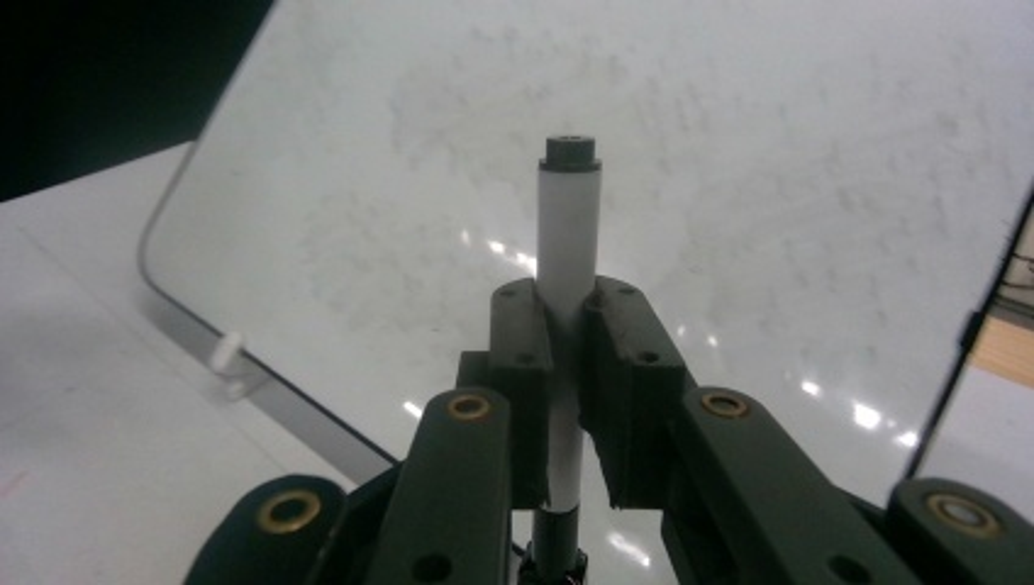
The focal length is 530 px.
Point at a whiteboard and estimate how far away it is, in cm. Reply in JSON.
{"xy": [754, 184], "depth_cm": 20.6}
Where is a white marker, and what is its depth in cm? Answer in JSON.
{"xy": [569, 244], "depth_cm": 9.0}
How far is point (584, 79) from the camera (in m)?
0.24
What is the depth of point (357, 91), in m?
0.29
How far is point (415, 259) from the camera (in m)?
0.25
